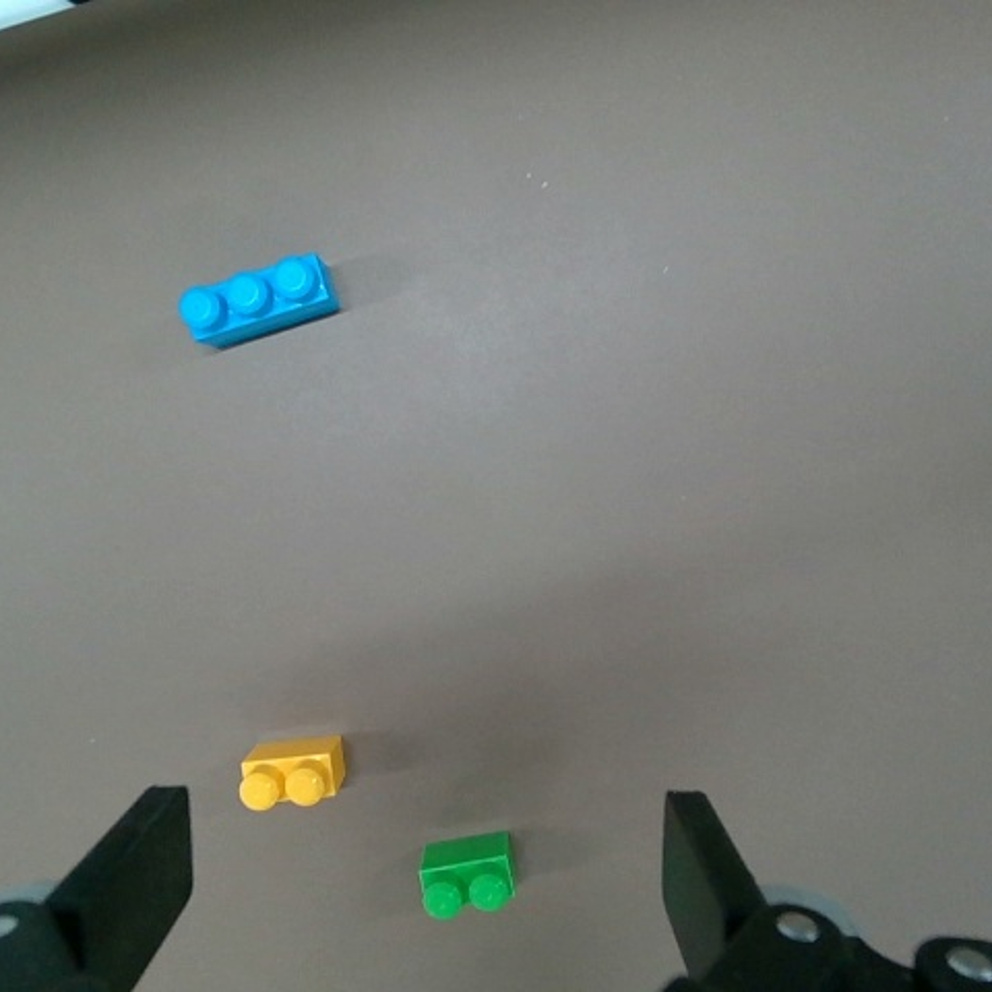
(1) If the small orange-yellow plastic block near (302, 773) and the green two-stud brick near (468, 869) traded places, would the small orange-yellow plastic block near (302, 773) end up to the right or left of the green two-stud brick near (468, 869)?
Solution: right
(2) If this photo were mirrored horizontally, would the green two-stud brick near (468, 869) appear to the left or right of the blue three-stud brick near (261, 300)?
Solution: left
(3) Sorting the small orange-yellow plastic block near (302, 773) and the blue three-stud brick near (261, 300) by pixel row counted from the top, smallest first, which ends up first in the list: the blue three-stud brick near (261, 300) or the small orange-yellow plastic block near (302, 773)?
Solution: the blue three-stud brick
(4) If the image is revealed gradually from the bottom up, which of the green two-stud brick near (468, 869) or the blue three-stud brick near (261, 300) appears first?
Solution: the green two-stud brick
(5) Which side of the blue three-stud brick near (261, 300) is its far side from the gripper, left or right, as the camera sees it?
Solution: left
